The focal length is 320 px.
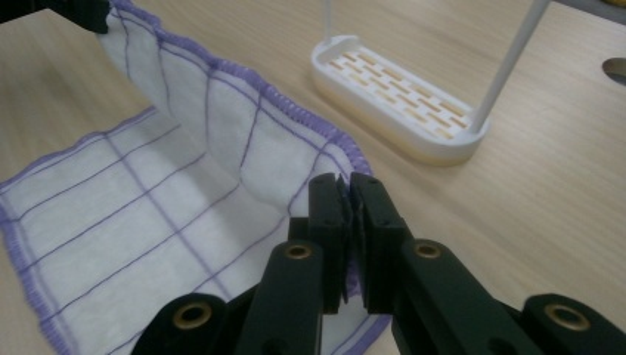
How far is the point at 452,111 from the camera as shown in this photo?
10.30 inches

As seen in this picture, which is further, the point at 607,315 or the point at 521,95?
the point at 521,95

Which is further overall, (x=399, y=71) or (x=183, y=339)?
(x=399, y=71)

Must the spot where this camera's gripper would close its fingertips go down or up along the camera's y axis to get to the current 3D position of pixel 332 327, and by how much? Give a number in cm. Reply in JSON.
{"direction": "down", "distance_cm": 7.9}

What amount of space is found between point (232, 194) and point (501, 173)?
0.201 meters

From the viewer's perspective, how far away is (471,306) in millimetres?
50

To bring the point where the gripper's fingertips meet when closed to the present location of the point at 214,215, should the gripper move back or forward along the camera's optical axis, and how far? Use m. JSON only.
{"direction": "forward", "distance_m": 0.115}

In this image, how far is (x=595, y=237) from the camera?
0.682 feet

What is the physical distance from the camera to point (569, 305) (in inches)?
2.13

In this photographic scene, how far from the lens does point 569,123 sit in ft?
0.876

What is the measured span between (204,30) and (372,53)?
0.653 ft

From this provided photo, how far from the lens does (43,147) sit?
0.271 metres

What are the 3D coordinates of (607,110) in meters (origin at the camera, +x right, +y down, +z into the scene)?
(0.254, -0.058, 0.274)

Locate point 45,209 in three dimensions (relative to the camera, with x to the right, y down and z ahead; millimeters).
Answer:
(-197, 24, 235)

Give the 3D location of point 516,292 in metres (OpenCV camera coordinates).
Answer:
(0.121, 0.068, 0.190)

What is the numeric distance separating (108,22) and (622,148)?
15.20 inches

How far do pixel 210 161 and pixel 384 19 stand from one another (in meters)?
0.262

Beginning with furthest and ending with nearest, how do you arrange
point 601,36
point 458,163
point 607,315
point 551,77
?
point 601,36
point 551,77
point 458,163
point 607,315

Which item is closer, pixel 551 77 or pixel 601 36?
pixel 551 77

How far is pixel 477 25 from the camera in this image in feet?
1.167

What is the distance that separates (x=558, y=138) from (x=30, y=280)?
1.298 ft

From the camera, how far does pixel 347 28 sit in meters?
0.361

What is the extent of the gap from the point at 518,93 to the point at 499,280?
18.3 centimetres

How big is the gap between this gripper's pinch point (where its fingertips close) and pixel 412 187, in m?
0.139

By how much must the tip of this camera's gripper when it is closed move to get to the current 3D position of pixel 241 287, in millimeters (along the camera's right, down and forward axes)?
(-52, 61, 85)

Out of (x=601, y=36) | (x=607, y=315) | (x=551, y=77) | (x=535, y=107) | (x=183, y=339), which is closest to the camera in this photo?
(x=183, y=339)

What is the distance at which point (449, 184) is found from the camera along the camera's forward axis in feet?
0.772
